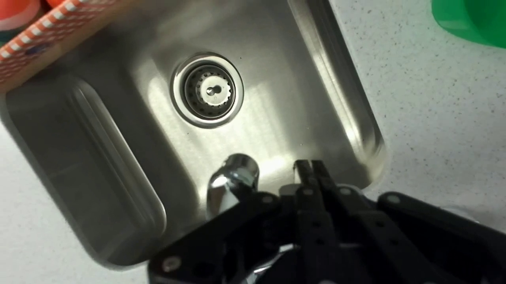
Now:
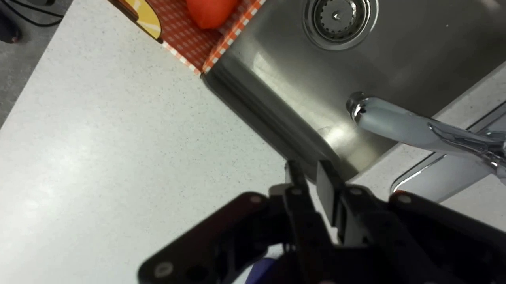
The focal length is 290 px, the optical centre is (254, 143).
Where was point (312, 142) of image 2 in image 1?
[146, 203]
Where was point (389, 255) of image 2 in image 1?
on the gripper
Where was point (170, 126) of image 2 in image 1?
out of view
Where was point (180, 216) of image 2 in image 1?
out of view
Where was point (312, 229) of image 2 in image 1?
on the gripper
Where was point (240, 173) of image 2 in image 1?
[20, 217]
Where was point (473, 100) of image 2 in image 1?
hidden
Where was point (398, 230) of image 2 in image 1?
on the gripper
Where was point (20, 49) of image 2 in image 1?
out of view
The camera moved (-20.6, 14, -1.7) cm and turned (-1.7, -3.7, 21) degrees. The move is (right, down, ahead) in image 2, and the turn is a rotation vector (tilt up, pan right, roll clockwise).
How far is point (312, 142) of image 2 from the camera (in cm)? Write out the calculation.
Same point in image 1: (146, 203)
Lens distortion: small
Corrected for the turn = (146, 203) rotated by (1.7, 3.7, -21) degrees = (193, 224)
Disparity in x = 193 - 312 = -119 px
Pixels from centre = 193 - 254 = -61 px
Depth = (focal length * move right - pixels from centre * move ahead) / disparity = (290 * (-20.6) - (-61) * (-1.7)) / (-119) = (-5974 - 103.7) / (-119) = -6077.7 / (-119) = 51.1 cm
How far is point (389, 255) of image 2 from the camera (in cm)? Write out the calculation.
Same point in image 1: it moves with the camera, so can't triangulate
Depth by eye: about 8.3 cm
